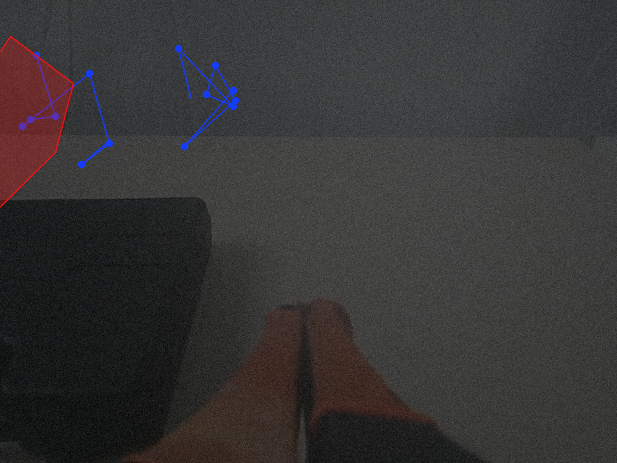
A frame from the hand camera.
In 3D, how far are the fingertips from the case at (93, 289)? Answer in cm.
24.9 centimeters.
